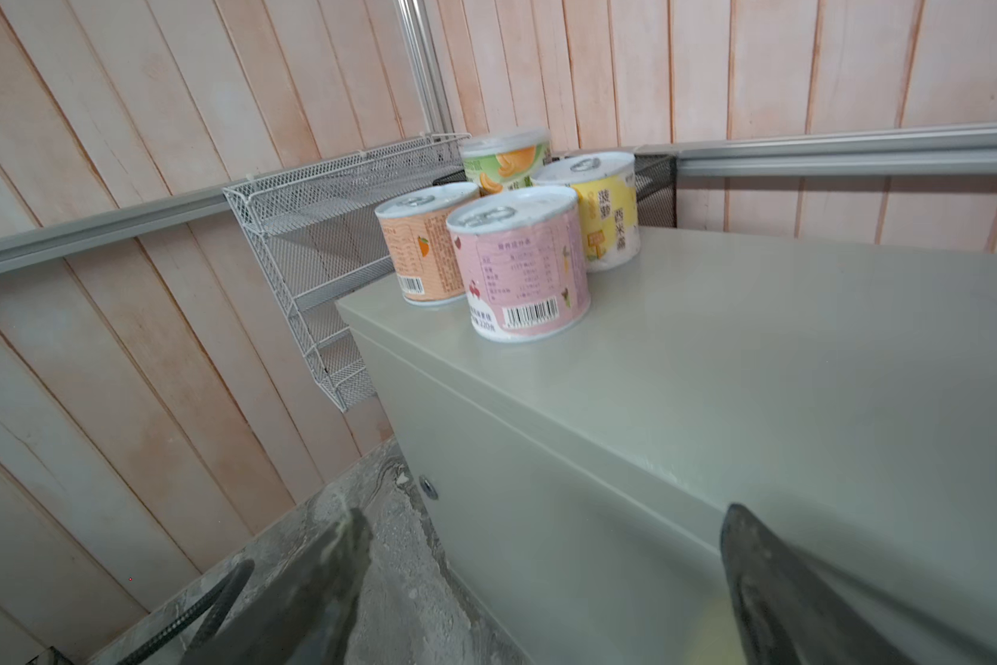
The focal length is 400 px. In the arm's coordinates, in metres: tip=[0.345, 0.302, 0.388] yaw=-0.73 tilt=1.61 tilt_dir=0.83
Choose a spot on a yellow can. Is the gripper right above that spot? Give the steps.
Yellow can: at (602, 175)
Where the gripper would land: (555, 600)
Offset right in the image ≈ 0.051 m
Offset up in the image ≈ 0.196 m
Image right, in the arm's axes = (cos(yaw), sin(yaw)) = (cos(-0.73), sin(-0.73)) = (0.745, -0.667)
Image up, in the arm's axes = (-sin(yaw), cos(yaw)) = (0.667, 0.745)
Move = offset right × image right + offset up × image up = 0.051 × (0.745, -0.667) + 0.196 × (0.667, 0.745) = (0.169, 0.112) m
Target = tip + move = (0.345, 0.302) + (0.169, 0.112) = (0.514, 0.414) m
Distance to move = √(0.169² + 0.112²) = 0.203 m
Lined up (within 0.02 m)? 0.203 ≥ 0.02, so no
